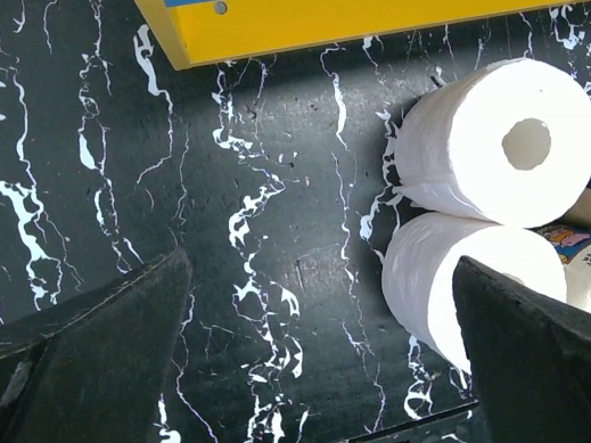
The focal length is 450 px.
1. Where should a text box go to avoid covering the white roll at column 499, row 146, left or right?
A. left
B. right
A.
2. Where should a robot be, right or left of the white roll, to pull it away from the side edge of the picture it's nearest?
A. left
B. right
A.
